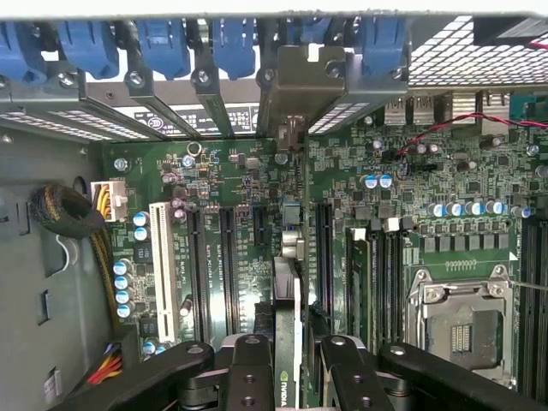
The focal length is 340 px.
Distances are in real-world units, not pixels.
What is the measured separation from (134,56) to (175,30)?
0.063 ft

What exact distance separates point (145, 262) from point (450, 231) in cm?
20.1

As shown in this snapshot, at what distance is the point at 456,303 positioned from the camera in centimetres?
22.8

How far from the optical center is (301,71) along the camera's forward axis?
10.4 cm

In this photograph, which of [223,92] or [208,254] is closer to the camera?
[223,92]

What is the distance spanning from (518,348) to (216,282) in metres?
0.219

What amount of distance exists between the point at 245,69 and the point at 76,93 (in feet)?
0.172

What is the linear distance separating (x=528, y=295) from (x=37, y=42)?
0.301m

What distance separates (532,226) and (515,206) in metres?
0.017

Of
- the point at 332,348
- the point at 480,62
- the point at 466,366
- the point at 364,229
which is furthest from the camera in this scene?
the point at 466,366

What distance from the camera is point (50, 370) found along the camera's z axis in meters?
0.159

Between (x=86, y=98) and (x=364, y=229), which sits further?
(x=364, y=229)

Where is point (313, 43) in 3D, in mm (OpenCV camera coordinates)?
(12, -50, 102)

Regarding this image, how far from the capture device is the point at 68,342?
0.173 meters

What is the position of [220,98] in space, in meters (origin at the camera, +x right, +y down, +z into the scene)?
(-0.018, -0.037, 0.112)

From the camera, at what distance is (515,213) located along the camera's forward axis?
227 mm

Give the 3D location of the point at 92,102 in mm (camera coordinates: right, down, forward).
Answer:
(-59, -35, 109)

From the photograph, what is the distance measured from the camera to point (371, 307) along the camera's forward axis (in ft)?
0.739

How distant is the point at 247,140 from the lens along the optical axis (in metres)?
0.213

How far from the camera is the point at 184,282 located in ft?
0.711

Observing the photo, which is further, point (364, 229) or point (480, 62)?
point (364, 229)

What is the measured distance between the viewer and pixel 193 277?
21.6 cm

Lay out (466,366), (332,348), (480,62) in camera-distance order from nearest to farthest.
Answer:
(332,348)
(480,62)
(466,366)
